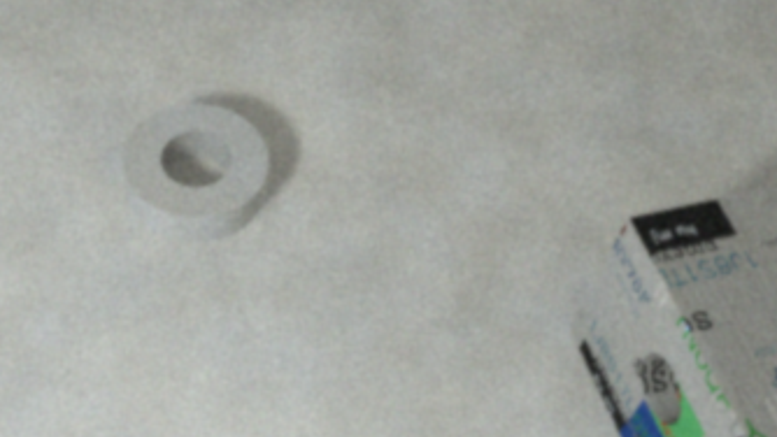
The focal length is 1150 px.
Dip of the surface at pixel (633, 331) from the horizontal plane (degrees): 90°
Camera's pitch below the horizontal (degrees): 54°
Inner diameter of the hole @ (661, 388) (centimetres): 3 cm
